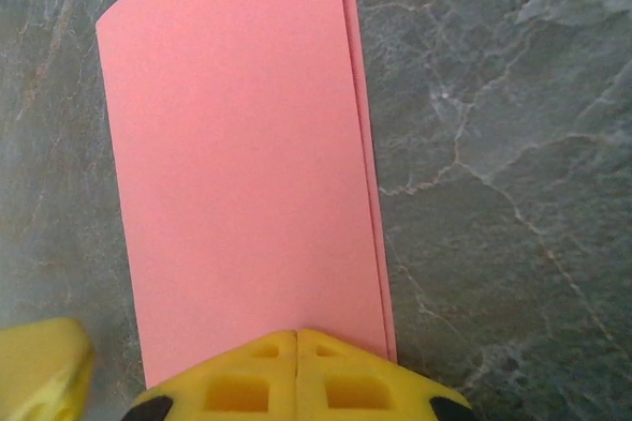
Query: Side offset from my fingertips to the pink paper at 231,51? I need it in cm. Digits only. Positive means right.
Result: -1.4
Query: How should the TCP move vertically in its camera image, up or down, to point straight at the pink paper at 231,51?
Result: up
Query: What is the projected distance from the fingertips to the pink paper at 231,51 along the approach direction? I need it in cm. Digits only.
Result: 1.9
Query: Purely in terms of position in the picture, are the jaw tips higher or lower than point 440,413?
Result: higher
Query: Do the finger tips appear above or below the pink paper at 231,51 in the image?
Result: below
